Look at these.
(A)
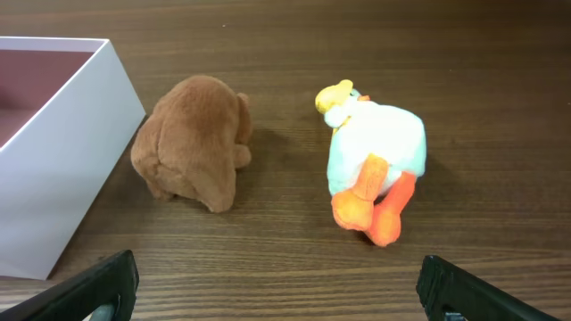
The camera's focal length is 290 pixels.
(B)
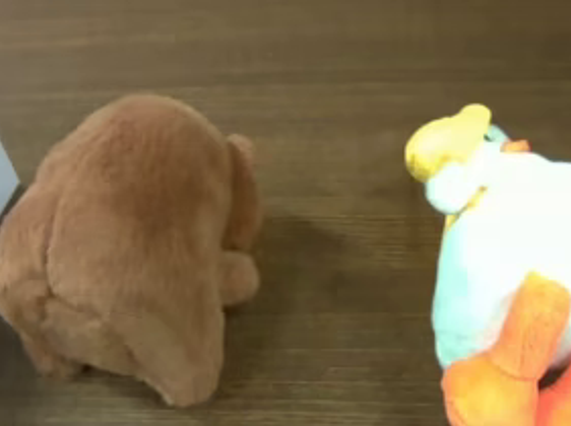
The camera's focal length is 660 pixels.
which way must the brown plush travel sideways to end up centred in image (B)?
right
